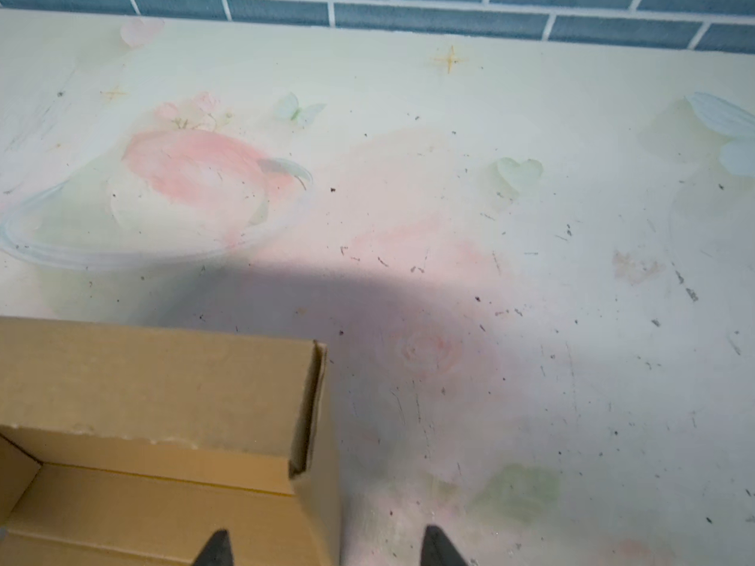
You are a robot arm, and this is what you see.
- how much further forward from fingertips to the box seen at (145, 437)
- ~31 mm
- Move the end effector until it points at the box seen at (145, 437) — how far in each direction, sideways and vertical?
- left: 51 mm and up: 4 mm
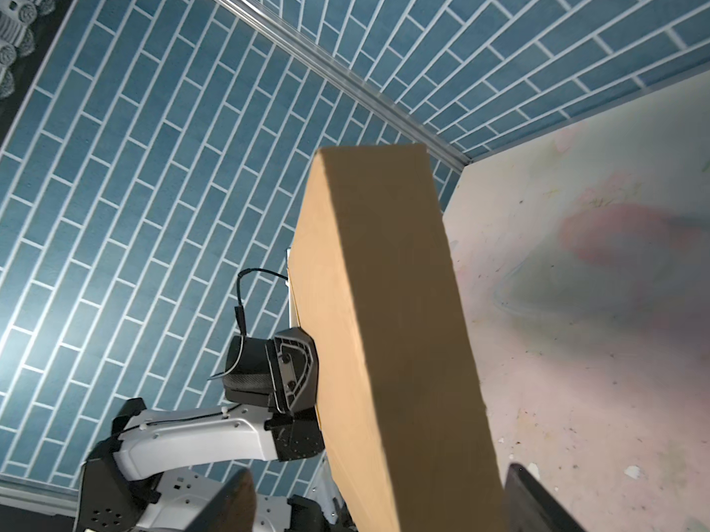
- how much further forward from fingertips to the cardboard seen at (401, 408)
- ~21 mm
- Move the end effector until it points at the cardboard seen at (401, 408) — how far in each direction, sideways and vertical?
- right: 10 mm and up: 6 mm
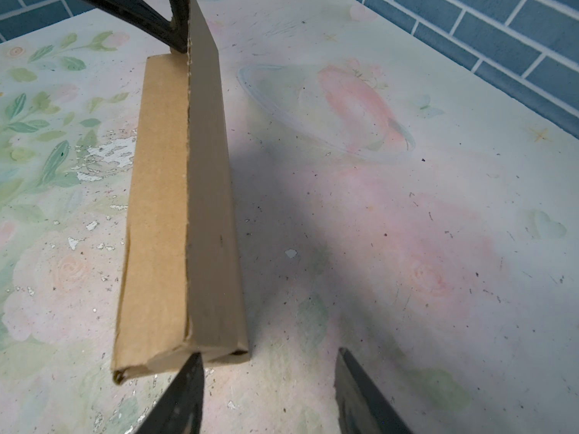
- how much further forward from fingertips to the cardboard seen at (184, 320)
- ~7 mm
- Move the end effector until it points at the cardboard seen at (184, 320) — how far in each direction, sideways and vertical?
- left: 29 mm and up: 12 mm
